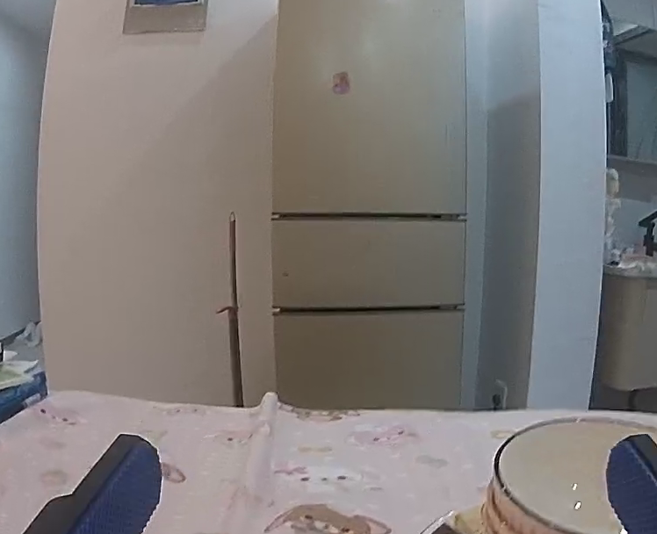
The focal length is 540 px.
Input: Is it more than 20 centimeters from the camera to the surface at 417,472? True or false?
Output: true
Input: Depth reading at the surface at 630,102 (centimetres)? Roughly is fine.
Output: ~190 centimeters
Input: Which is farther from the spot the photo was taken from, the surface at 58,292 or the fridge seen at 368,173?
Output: the surface at 58,292
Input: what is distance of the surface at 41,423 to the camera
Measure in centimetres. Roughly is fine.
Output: ~54 centimeters
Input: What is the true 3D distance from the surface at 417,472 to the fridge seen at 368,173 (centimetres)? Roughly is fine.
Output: ~102 centimeters
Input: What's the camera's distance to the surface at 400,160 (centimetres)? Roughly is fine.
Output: ~140 centimeters
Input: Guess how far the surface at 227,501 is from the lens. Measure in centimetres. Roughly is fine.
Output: ~42 centimeters
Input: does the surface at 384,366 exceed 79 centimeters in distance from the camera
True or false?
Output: true
